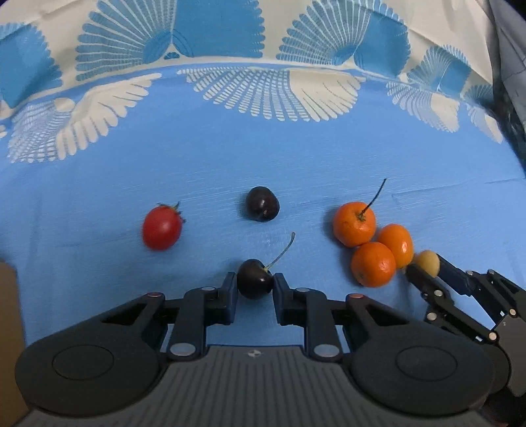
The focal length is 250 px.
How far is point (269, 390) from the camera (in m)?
0.04
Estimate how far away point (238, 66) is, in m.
0.29
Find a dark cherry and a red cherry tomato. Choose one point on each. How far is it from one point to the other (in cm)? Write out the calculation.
Dark cherry: pixel (262, 202), depth ≈ 18.3 cm
Red cherry tomato: pixel (163, 221), depth ≈ 16.4 cm
Difference across the image ≈ 7.1 cm
Depth difference = 18.3 − 16.4 = 1.9 cm
Straight-line distance = √(difference across the image² + depth difference²) = √(7.1² + 1.9²) = 7.3 cm
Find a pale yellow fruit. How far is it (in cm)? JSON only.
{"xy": [426, 260], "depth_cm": 17.7}
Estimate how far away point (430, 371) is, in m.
0.04
